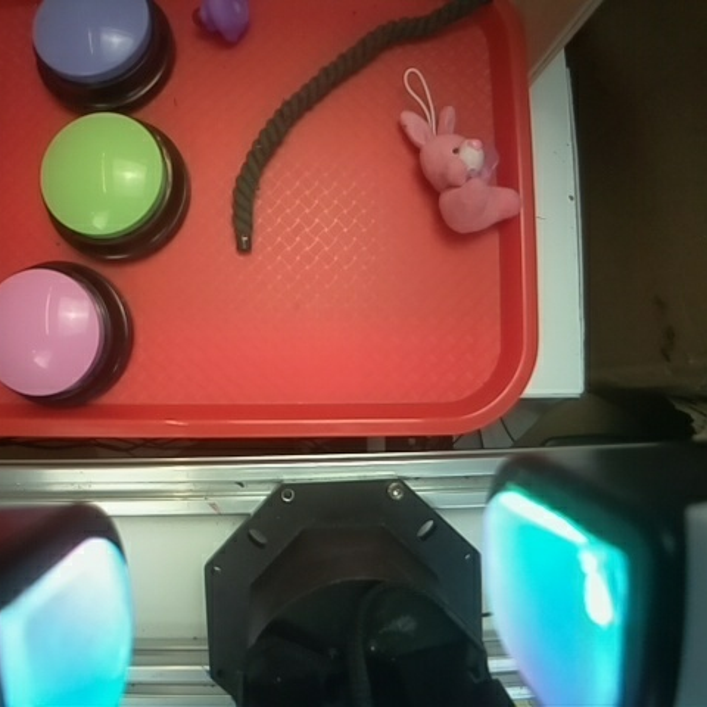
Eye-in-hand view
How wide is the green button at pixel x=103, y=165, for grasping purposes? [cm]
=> 6.9
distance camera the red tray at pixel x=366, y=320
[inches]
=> 11.8
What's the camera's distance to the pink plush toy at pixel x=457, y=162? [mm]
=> 274
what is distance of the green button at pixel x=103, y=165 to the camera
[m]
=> 0.264
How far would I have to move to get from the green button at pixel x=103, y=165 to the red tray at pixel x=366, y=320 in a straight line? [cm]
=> 17.4
